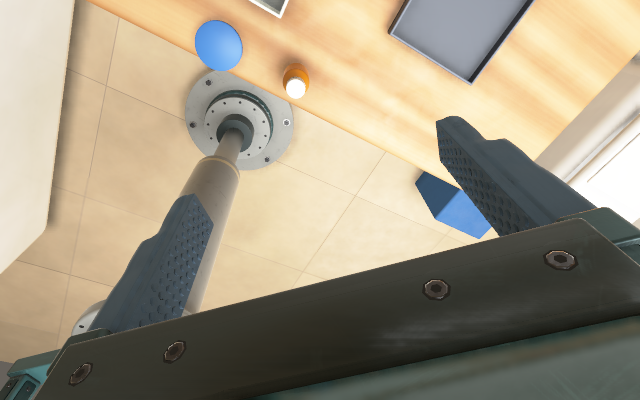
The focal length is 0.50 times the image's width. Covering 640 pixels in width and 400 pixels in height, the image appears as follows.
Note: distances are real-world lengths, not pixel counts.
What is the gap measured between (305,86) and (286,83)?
0.021 m

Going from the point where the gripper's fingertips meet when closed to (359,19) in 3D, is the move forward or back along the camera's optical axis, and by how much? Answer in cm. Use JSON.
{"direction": "forward", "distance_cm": 21.5}

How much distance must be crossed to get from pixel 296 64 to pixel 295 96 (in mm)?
53

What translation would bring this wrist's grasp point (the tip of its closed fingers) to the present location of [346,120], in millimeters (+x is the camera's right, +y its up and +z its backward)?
(36, 92, -278)

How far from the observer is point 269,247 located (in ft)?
5.123

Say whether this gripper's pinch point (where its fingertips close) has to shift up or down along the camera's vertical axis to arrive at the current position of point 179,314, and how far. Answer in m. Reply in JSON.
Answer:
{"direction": "down", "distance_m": 0.051}

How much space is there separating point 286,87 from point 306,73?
3.7 centimetres

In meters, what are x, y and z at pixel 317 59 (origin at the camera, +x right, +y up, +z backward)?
(-0.003, 0.164, -0.388)

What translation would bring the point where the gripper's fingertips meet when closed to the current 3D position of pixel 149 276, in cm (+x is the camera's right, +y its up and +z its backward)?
(-5.5, -3.6, 4.3)

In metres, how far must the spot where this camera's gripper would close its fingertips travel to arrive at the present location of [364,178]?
1.245

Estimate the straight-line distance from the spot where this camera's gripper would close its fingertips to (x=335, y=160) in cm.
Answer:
118.8

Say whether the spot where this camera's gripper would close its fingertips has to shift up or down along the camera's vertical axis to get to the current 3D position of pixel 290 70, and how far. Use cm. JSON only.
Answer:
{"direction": "up", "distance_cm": 13.0}

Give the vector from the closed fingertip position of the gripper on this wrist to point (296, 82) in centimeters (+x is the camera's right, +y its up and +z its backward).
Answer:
(-2.3, 11.1, -19.1)

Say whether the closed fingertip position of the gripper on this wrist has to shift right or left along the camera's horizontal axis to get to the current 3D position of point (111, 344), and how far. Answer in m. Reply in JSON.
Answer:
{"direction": "left", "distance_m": 0.043}

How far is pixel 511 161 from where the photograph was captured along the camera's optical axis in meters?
0.101

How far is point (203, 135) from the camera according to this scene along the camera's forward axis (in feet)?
3.929

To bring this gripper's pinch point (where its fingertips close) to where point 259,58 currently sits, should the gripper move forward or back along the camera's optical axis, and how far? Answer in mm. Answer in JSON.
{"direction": "forward", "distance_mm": 232}

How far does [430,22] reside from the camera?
1.205ft

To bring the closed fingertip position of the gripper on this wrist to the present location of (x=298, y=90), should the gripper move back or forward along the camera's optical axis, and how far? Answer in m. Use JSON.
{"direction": "forward", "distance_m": 0.195}

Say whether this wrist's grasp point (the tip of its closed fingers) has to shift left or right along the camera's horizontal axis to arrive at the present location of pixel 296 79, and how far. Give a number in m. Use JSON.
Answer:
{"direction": "left", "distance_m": 0.022}
